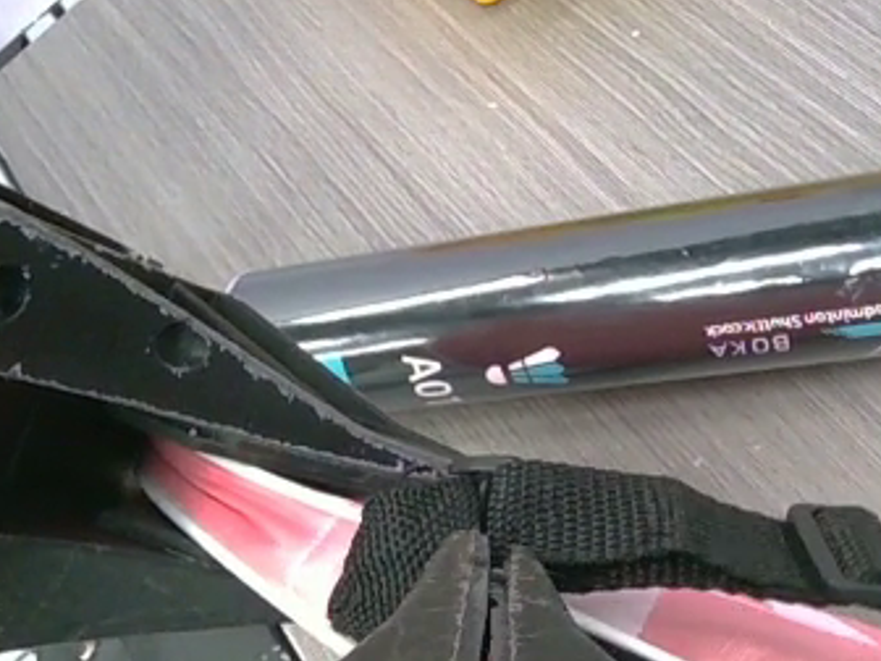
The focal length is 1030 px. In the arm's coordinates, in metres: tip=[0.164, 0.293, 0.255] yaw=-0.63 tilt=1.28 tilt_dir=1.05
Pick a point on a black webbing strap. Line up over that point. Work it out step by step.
Black webbing strap: pixel (609, 531)
Where the gripper would land: (485, 568)
Error right in the image ≈ 0.018 m
Error up in the image ≈ 0.006 m
Image right, in the arm's axes = (cos(yaw), sin(yaw)) = (cos(-0.63), sin(-0.63)) = (0.808, -0.589)
Image up, in the arm's axes = (-sin(yaw), cos(yaw)) = (0.589, 0.808)
Move = error right × image right + error up × image up = 0.018 × (0.808, -0.589) + 0.006 × (0.589, 0.808) = (0.018, -0.006) m
New position = tip + move = (0.164, 0.293) + (0.018, -0.006) = (0.182, 0.287) m
Length of the move = √(0.018² + (-0.006)²) = 0.019 m
Lined up before moving (within 0.02 m)? 0.019 < 0.02, so yes
